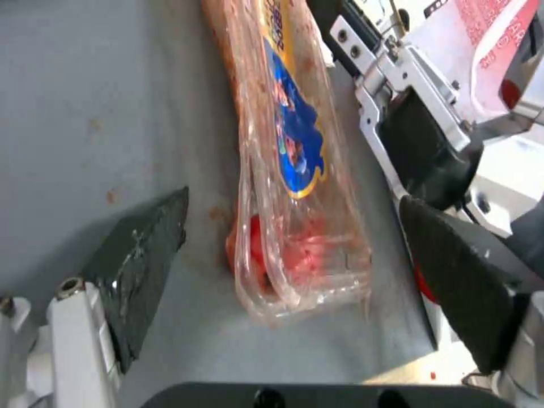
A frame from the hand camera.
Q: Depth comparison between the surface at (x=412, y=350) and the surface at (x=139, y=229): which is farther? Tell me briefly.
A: The surface at (x=412, y=350) is more distant.
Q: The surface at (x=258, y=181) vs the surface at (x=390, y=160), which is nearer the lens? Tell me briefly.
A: The surface at (x=258, y=181), it seems.
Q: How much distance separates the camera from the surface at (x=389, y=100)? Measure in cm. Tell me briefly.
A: The surface at (x=389, y=100) sits about 14.8 centimeters away.
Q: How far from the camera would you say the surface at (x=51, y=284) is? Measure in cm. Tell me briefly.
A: It's about 7.9 centimeters away.
